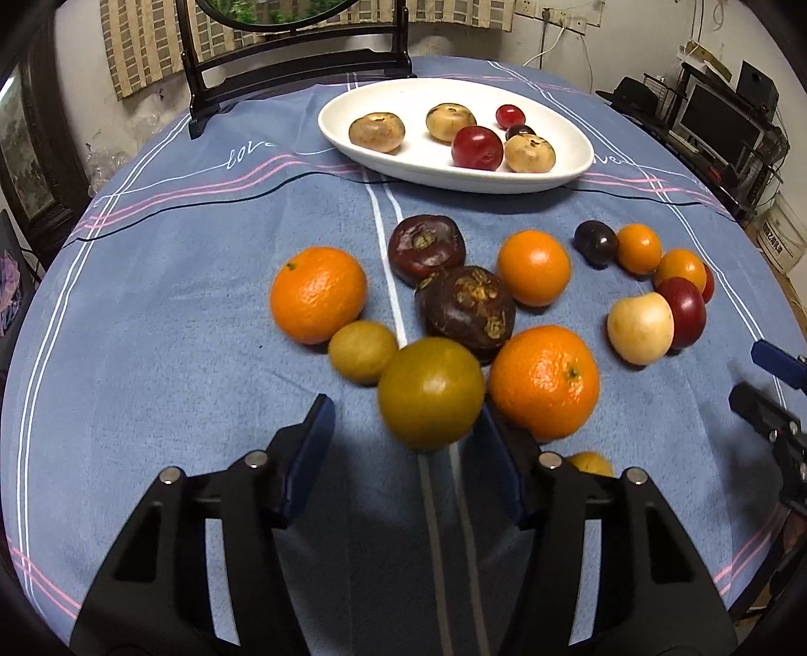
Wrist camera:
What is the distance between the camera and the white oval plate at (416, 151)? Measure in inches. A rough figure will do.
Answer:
Somewhere near 9 inches.
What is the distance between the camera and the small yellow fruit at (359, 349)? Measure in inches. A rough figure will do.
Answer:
Somewhere near 5 inches.
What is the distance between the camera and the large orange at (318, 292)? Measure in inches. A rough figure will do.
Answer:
Somewhere near 5 inches.
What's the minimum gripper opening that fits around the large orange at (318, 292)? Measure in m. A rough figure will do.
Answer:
0.04 meters or so.
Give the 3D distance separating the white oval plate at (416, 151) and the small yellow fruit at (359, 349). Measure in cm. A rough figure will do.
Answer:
Around 20 centimeters, point to point.
